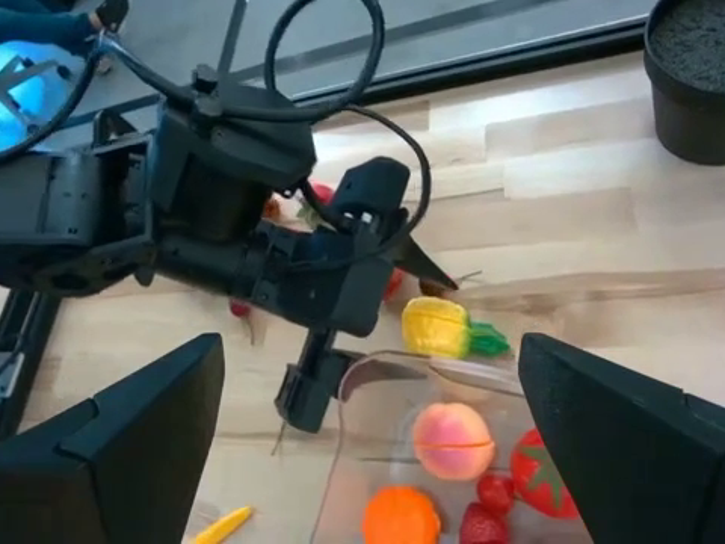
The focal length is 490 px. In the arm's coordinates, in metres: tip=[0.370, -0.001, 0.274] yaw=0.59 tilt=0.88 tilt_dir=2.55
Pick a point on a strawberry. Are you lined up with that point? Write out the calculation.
Strawberry: at (494, 488)
Going straight down, the gripper lands at: (514, 448)
Error right in the picture ≈ -0.018 m
Error up in the picture ≈ -0.023 m
Picture right, in the arm's axes = (cos(yaw), sin(yaw)) = (cos(0.59), sin(0.59)) = (0.831, 0.556)
Picture up, in the arm's axes = (-sin(yaw), cos(yaw)) = (-0.556, 0.831)
Move = error right · picture right + error up · picture up = -0.018 · (0.831, 0.556) + (-0.023) · (-0.556, 0.831) = (-0.002, -0.029) m
Target = tip + move = (0.370, -0.001) + (-0.002, -0.029) = (0.368, -0.030) m
Length of the move = √((-0.002)² + (-0.029)²) = 0.029 m
Lined up (within 0.02 m)? 0.029 ≥ 0.02, so no
